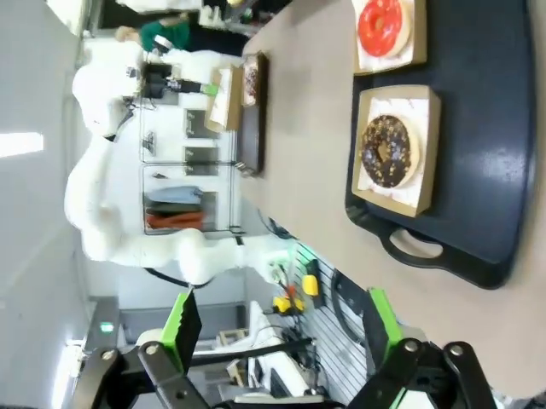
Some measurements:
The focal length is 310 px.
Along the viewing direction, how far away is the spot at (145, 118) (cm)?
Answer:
423.5 cm
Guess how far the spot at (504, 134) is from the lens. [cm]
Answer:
23.1 cm
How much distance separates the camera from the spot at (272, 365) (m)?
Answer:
1.162 m
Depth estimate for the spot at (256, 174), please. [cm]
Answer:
95.8 cm
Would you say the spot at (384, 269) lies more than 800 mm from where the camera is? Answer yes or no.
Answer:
no
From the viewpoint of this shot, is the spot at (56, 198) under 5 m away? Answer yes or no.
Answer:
yes
